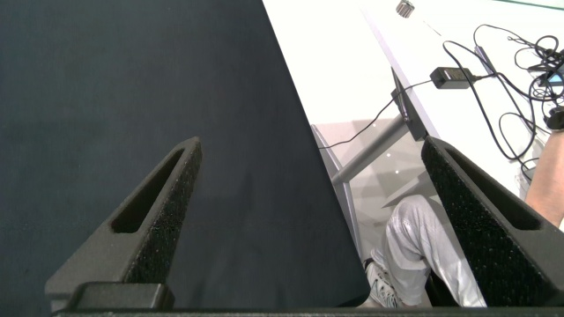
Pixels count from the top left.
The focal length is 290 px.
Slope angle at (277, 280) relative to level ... 0°
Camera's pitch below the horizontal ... 58°
